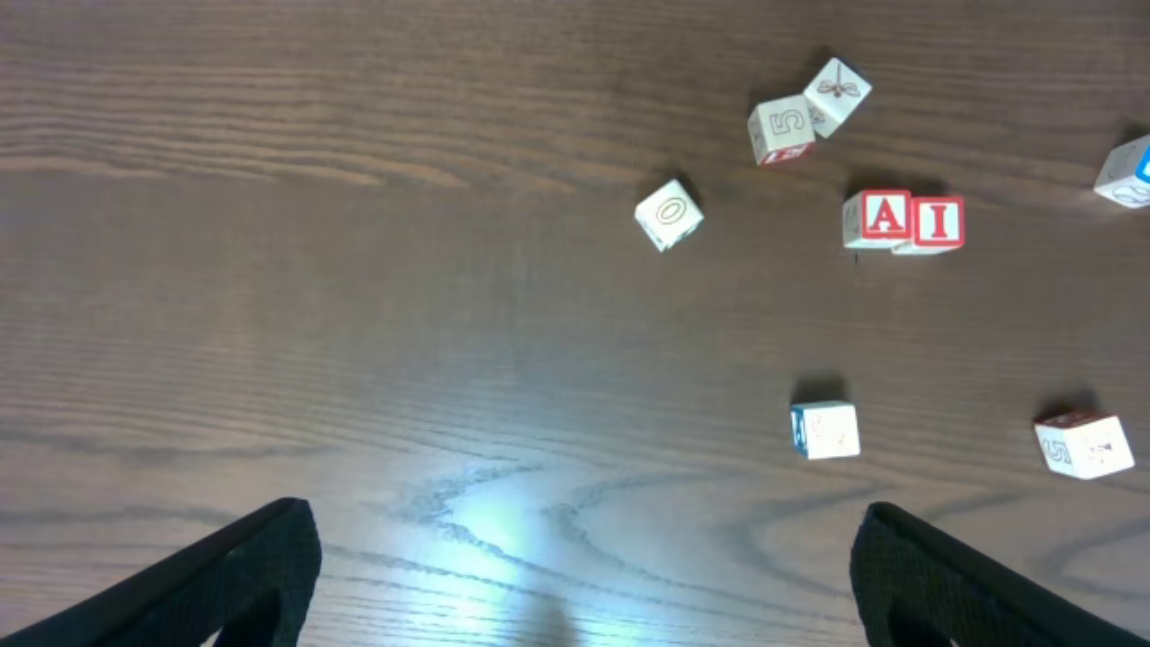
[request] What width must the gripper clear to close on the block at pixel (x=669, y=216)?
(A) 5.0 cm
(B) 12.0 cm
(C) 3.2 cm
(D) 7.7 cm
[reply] C
